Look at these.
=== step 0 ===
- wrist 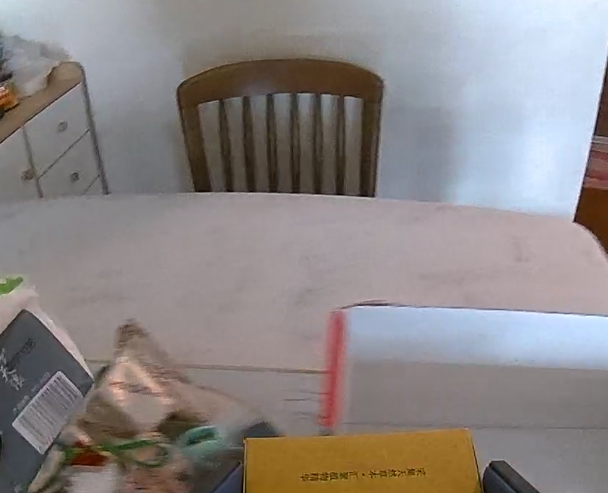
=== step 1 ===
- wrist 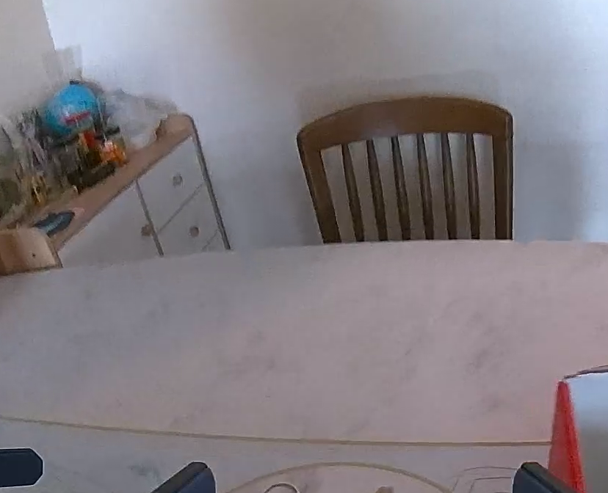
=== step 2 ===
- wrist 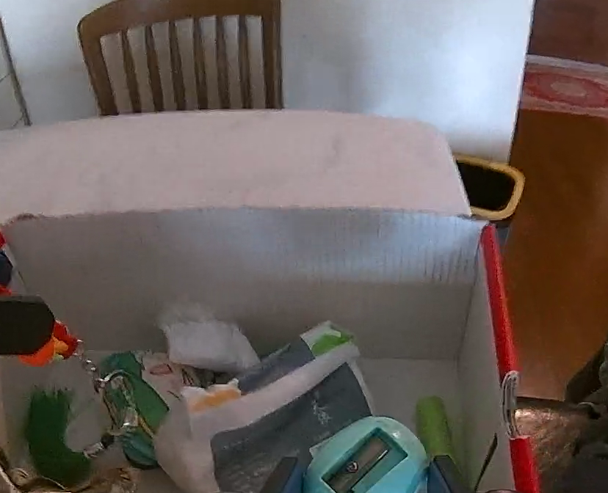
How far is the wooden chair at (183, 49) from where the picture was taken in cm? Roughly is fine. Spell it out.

one hundred seventeen centimetres

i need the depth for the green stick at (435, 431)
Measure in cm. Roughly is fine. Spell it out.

twenty-seven centimetres

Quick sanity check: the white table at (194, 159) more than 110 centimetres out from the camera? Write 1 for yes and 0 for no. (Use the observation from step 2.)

0

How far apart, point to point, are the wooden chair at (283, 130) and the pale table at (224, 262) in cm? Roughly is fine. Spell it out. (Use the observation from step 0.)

seventy-five centimetres

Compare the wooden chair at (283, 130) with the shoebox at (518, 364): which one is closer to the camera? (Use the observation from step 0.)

the shoebox

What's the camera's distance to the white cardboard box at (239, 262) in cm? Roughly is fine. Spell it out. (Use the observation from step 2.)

thirty centimetres

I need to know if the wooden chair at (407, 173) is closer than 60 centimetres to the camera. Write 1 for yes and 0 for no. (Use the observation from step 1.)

0

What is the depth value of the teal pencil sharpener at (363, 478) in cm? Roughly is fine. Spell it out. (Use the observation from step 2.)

thirteen centimetres

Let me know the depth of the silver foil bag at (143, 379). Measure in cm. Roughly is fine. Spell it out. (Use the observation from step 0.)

thirty-eight centimetres

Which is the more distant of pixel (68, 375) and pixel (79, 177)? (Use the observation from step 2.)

pixel (79, 177)

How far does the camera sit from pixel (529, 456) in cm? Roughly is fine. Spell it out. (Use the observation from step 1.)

thirty-four centimetres

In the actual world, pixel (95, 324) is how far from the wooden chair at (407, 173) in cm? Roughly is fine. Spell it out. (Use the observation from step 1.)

seventy-nine centimetres

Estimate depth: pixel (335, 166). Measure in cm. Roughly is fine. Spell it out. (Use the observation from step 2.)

fifty-one centimetres

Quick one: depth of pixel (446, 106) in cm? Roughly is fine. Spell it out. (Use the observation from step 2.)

one hundred thirty centimetres

